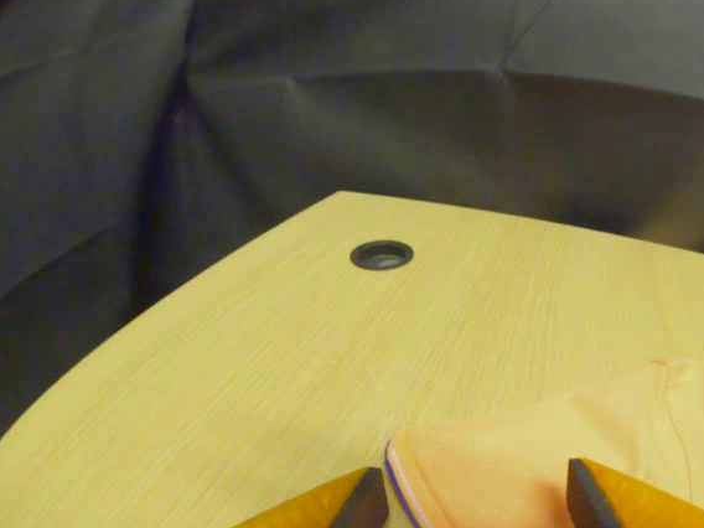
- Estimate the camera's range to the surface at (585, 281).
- 283 millimetres
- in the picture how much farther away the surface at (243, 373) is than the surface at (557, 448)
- 80 millimetres
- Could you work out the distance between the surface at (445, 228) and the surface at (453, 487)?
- 299 millimetres
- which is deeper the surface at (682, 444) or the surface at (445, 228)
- the surface at (445, 228)
